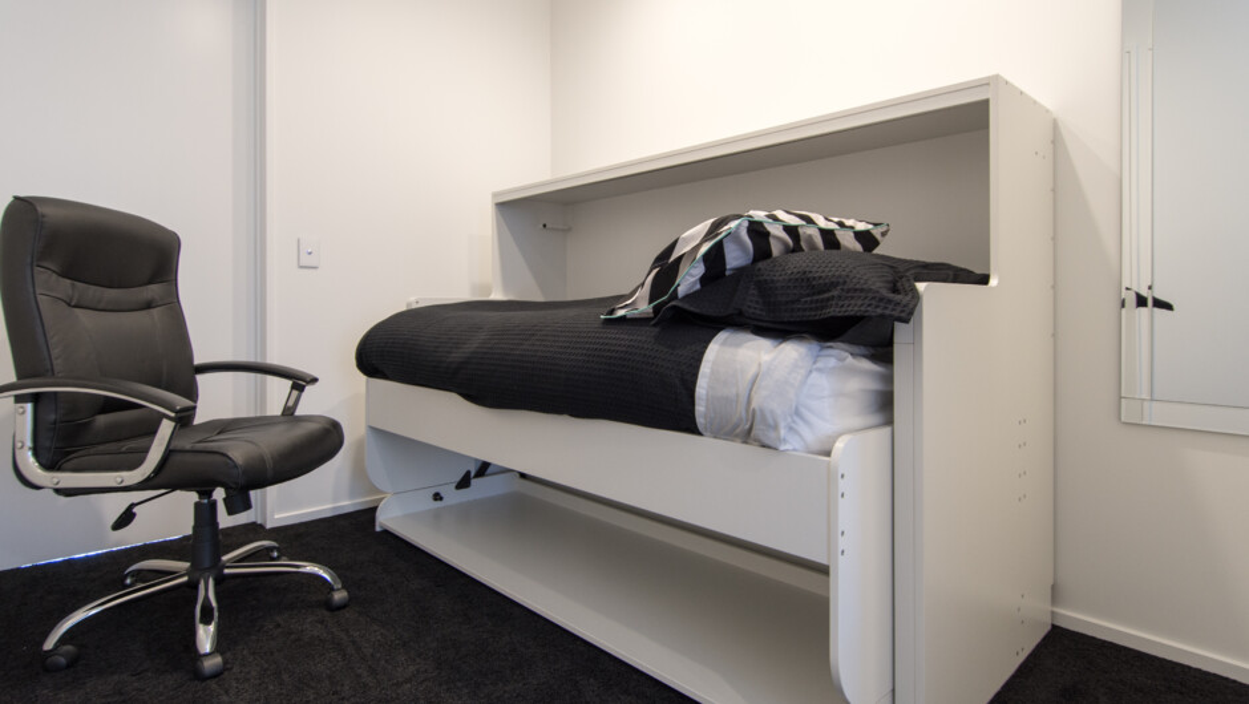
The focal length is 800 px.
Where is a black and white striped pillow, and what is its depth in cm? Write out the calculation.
Pixel: (739, 253)
Opposite edges: (603, 314), (888, 226)
Size in pixels = √((888 - 603)² + (314 - 226)²) = 298 px
True size ≈ 57.2 cm
Distance = focal length × true size / size in pixels = 800 × 57.2 / 298 = 153.6 cm
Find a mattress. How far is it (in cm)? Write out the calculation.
Pixel: (635, 368)
Opposite edges: (360, 340), (890, 400)
Size in pixels = √((890 - 360)² + (400 - 340)²) = 533 px
True size ≈ 104.6 cm
Distance = focal length × true size / size in pixels = 800 × 104.6 / 533 = 157.0 cm
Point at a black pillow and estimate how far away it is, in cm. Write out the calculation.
Pixel: (820, 295)
Opposite edges: (658, 314), (987, 282)
Size in pixels = √((987 - 658)² + (314 - 282)²) = 331 px
True size ≈ 57.9 cm
Distance = focal length × true size / size in pixels = 800 × 57.9 / 331 = 139.9 cm
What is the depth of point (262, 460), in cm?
177.0
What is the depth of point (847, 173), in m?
2.282
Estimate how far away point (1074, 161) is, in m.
1.896
